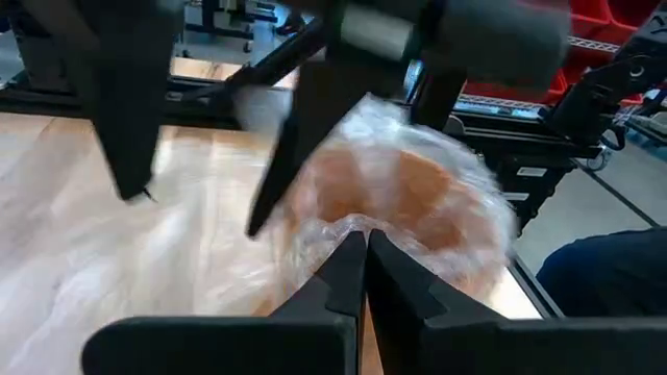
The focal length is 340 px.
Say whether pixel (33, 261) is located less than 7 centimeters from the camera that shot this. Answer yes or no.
no
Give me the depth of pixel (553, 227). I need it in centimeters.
162 centimeters from the camera.
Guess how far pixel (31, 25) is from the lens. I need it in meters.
I'd estimate 0.26 meters.
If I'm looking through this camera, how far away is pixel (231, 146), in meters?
Roughly 0.31 meters.
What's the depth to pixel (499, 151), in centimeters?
I'd say 44 centimeters.
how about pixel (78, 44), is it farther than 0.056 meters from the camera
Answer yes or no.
yes
